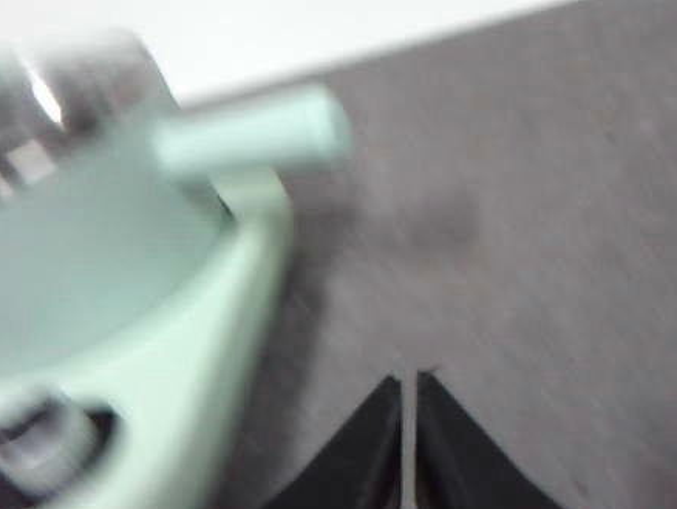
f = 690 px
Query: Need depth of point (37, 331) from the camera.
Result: approximately 12.2 inches
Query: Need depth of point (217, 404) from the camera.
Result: approximately 11.5 inches
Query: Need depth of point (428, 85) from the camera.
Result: approximately 23.3 inches
